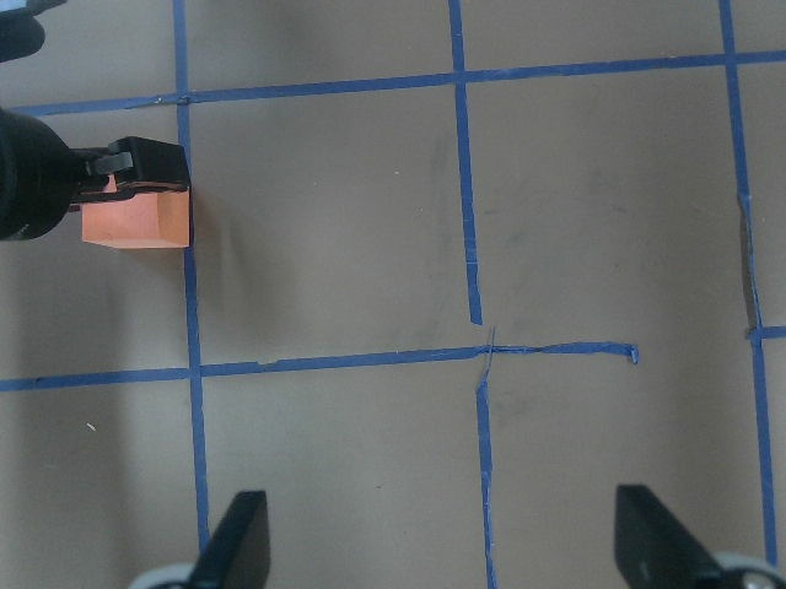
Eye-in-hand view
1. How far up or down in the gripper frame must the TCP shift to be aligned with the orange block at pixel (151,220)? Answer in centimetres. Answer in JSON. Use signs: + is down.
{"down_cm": -8.7}
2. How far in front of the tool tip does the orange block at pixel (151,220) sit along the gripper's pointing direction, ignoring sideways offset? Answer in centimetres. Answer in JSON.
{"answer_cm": 28.2}
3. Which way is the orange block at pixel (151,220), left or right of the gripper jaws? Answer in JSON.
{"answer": "left"}
